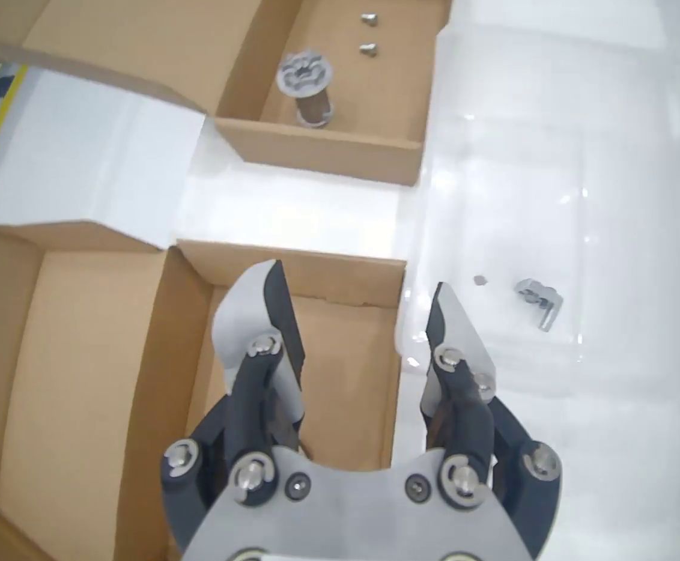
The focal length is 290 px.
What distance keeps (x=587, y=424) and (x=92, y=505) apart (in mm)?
442

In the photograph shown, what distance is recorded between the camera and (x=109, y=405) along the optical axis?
9.31 inches

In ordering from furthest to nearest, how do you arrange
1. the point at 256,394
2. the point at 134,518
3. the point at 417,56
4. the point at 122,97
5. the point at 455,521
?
the point at 122,97
the point at 417,56
the point at 134,518
the point at 256,394
the point at 455,521

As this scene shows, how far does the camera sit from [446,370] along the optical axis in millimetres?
86

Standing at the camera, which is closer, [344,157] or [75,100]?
[344,157]

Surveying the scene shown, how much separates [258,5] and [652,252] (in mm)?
499

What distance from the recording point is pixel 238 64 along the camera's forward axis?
0.299m

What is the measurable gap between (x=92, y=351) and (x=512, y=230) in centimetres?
42.7

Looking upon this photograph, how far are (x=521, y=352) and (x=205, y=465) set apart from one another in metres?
0.286

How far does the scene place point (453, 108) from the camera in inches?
13.02

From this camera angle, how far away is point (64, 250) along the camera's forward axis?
11.69 inches

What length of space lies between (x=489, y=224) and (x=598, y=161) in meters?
0.148

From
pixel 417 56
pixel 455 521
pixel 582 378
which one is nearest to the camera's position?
pixel 455 521

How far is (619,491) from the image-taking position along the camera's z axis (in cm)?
23.1

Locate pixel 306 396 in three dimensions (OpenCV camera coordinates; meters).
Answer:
(-0.033, 0.114, 0.279)

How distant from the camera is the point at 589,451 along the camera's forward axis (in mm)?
242

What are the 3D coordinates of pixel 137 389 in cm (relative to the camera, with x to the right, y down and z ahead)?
(-17.1, 9.1, 23.4)

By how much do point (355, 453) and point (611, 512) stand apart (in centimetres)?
24.4

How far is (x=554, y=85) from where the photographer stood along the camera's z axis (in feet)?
1.063

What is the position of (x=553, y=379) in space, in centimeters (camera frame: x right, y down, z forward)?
(20.1, 9.4, 25.9)

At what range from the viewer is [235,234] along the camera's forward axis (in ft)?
1.070

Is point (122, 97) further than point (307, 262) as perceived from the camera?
Yes

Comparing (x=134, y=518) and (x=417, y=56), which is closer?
(x=134, y=518)
